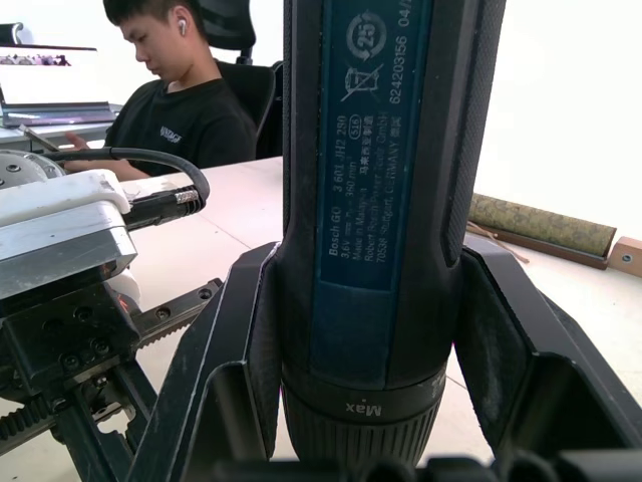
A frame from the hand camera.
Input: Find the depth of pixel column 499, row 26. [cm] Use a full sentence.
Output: From where the picture was taken, pixel column 499, row 26 is about 6.0 cm away.
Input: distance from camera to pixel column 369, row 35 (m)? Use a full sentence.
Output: From where the picture was taken, pixel column 369, row 35 is about 0.058 m away.
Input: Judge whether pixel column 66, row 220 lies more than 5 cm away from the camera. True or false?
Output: True
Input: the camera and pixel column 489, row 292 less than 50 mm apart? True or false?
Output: False
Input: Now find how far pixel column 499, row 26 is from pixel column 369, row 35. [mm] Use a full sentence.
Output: The straight-line distance between pixel column 369, row 35 and pixel column 499, row 26 is 21 mm.
